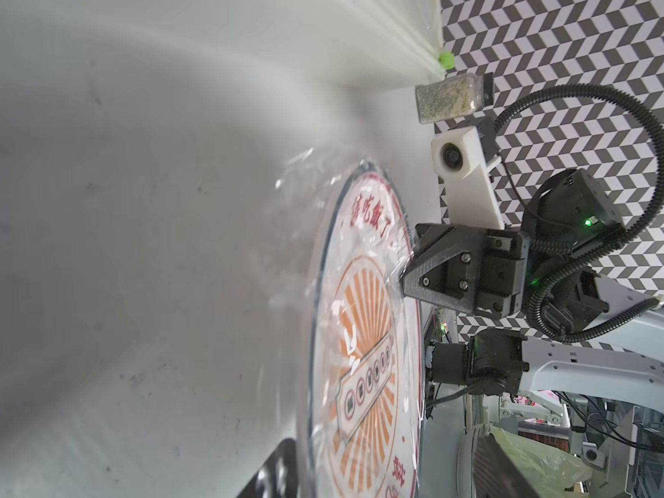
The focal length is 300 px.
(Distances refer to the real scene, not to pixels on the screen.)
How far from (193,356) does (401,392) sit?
129 mm

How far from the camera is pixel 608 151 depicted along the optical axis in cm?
53.7

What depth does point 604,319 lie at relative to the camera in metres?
0.269

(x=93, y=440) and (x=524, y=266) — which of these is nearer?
(x=93, y=440)

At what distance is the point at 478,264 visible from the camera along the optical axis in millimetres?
232

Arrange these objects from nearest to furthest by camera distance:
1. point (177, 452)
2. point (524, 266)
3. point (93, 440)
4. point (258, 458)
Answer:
point (93, 440) → point (177, 452) → point (258, 458) → point (524, 266)

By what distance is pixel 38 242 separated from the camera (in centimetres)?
10.5

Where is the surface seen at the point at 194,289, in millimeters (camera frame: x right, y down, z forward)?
(-66, 19, 154)

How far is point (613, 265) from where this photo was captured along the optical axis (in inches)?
22.97

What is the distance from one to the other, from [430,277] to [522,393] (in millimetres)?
294

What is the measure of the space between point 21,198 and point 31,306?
0.103ft

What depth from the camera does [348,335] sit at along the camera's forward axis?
0.140 meters

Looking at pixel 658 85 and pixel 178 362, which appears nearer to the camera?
pixel 178 362

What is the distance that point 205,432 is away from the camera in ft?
0.514

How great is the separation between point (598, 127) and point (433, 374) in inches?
20.89

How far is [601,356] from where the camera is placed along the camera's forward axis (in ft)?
1.136

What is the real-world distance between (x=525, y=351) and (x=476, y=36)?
55.6cm

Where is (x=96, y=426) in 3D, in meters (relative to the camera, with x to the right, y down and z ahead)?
(-0.086, 0.062, 0.118)

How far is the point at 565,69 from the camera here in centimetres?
53.8

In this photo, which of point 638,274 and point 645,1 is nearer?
point 645,1

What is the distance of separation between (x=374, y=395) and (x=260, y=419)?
0.077m

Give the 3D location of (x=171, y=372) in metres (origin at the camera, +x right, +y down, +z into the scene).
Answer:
(-0.072, 0.053, 0.143)

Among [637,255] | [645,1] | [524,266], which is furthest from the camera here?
[637,255]
